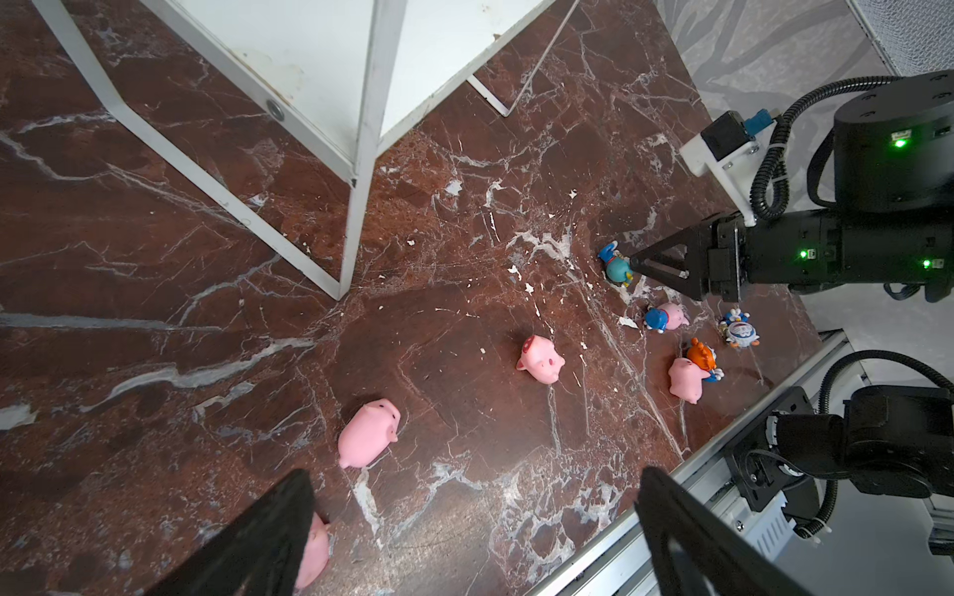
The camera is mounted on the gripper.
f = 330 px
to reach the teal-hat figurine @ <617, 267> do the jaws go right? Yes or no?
Yes

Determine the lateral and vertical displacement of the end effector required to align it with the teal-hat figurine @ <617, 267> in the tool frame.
Right 0.168 m, then down 0.058 m.

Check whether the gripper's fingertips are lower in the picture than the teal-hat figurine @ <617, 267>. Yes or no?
Yes.

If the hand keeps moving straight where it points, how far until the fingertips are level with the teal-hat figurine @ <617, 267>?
Approximately 0.296 m.

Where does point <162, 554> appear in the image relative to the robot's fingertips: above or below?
Below.

